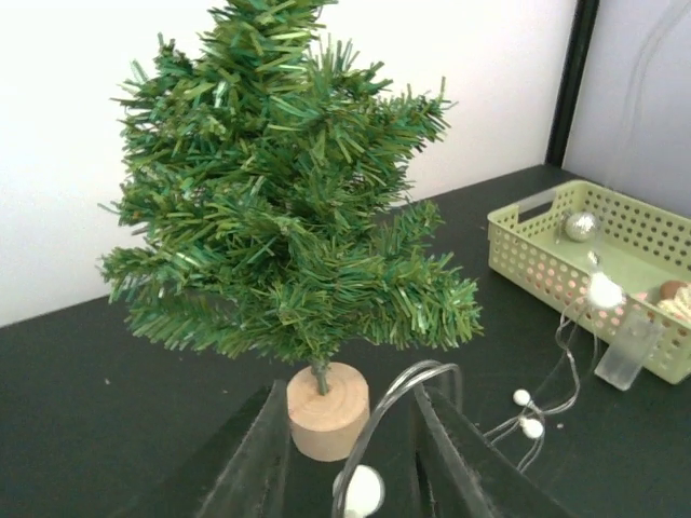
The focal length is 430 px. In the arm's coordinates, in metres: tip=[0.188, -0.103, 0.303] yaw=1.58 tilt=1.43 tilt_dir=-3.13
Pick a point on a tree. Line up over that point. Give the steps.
Tree: pixel (270, 150)
Where the gripper would land: below the image
Gap right in the image: about -0.047 m
Gap up in the image: about 0.178 m
Image right, in the arm's axes = (cos(yaw), sin(yaw)) = (cos(1.58), sin(1.58)) = (-0.009, 1.000)
Image up, in the arm's axes = (-sin(yaw), cos(yaw)) = (-1.000, -0.009)
Move = gap right * image right + gap up * image up = -0.047 * (-0.009, 1.000) + 0.178 * (-1.000, -0.009) = (-0.178, -0.049) m
Goal = tip + move = (0.188, -0.103) + (-0.178, -0.049) = (0.010, -0.152) m
Distance to move = sqrt((-0.178)^2 + (-0.049)^2) = 0.185 m
Already lined up (within 0.02 m)? 0.185 >= 0.02, so no
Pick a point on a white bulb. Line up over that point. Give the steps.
White bulb: pixel (365, 488)
Where the gripper would land: below the image
Gap right in the image: about -0.006 m
Gap up in the image: about 0.139 m
Image right, in the arm's axes = (cos(yaw), sin(yaw)) = (cos(1.58), sin(1.58)) = (-0.009, 1.000)
Image up, in the arm's axes = (-sin(yaw), cos(yaw)) = (-1.000, -0.009)
Move = gap right * image right + gap up * image up = -0.006 * (-0.009, 1.000) + 0.139 * (-1.000, -0.009) = (-0.139, -0.007) m
Goal = tip + move = (0.188, -0.103) + (-0.139, -0.007) = (0.049, -0.110) m
Distance to move = sqrt((-0.139)^2 + (-0.007)^2) = 0.139 m
Already lined up (within 0.02 m)? 0.139 >= 0.02, so no
